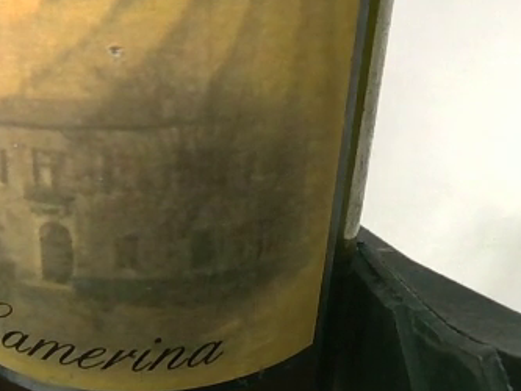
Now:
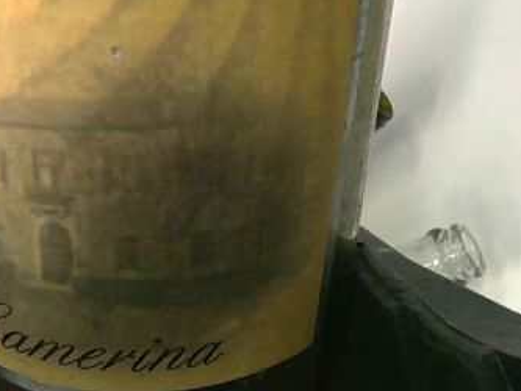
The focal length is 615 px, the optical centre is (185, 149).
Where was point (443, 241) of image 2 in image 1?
hidden
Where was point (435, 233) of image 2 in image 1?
hidden
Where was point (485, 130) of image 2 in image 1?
hidden
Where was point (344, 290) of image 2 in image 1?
on the gripper
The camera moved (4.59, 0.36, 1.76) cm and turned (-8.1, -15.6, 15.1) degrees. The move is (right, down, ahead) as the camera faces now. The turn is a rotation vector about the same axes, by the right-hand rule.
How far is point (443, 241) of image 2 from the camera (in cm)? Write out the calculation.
Match in image 1: hidden, so can't triangulate
Depth: about 31.2 cm
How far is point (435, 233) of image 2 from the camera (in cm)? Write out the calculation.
Match in image 1: hidden, so can't triangulate
Depth: about 31.7 cm
